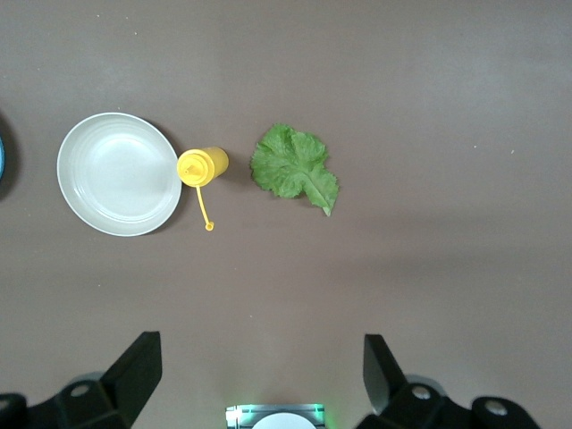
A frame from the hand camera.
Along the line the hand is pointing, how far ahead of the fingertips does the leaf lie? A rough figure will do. About 411 mm along the axis.
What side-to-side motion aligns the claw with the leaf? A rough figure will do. 13 mm to the right or so.
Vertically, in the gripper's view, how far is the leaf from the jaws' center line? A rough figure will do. Around 98 mm up, I think.
